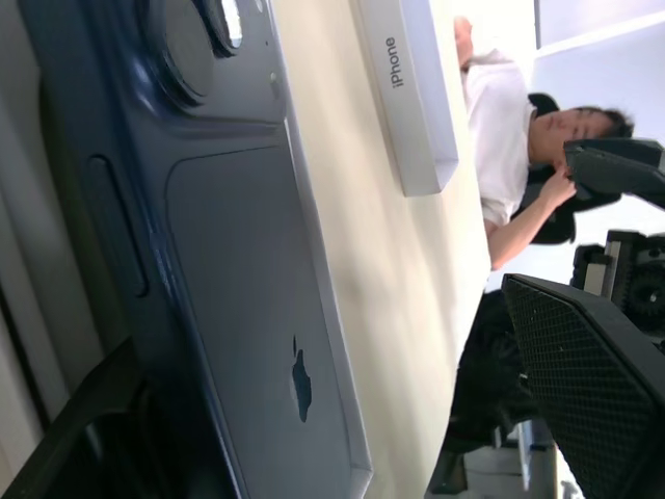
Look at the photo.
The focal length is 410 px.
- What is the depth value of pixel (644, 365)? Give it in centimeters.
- 6.0 cm
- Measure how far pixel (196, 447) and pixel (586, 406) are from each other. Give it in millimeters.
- 64 mm
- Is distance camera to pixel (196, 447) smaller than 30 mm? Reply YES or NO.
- NO
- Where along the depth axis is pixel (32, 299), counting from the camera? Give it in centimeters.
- 6.5 cm
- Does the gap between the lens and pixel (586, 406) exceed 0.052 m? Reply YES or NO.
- YES
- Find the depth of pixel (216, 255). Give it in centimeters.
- 6.6 cm
